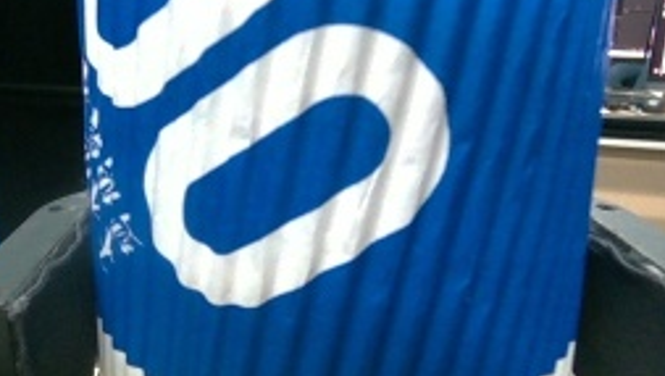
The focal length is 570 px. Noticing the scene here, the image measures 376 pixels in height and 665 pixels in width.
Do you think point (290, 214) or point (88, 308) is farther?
point (88, 308)

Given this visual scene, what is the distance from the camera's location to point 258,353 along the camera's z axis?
2.36 inches

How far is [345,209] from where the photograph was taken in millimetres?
56

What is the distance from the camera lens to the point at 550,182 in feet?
0.20

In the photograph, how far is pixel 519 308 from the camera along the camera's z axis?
6.4 cm

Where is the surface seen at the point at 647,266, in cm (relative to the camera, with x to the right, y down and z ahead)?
(4.0, 1.0, 7.7)

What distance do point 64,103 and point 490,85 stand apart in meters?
1.35

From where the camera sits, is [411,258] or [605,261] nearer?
[411,258]

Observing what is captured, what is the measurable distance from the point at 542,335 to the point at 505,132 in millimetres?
25

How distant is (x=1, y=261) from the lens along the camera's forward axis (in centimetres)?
7.0

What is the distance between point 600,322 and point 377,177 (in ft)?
0.16

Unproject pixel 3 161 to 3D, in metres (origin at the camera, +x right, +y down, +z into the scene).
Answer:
(-0.787, -0.063, 1.294)

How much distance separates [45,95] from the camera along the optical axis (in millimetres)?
1236

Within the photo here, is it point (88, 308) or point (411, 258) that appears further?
point (88, 308)

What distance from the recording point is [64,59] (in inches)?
47.54

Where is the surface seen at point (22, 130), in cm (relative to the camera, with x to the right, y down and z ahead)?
(-72.5, -13.6, 126.8)

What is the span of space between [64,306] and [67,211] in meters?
0.02

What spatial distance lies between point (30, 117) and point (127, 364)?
137.8 cm

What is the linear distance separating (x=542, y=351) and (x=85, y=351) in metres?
0.06

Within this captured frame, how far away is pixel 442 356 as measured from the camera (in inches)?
2.44

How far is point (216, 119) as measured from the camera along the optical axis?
0.06m
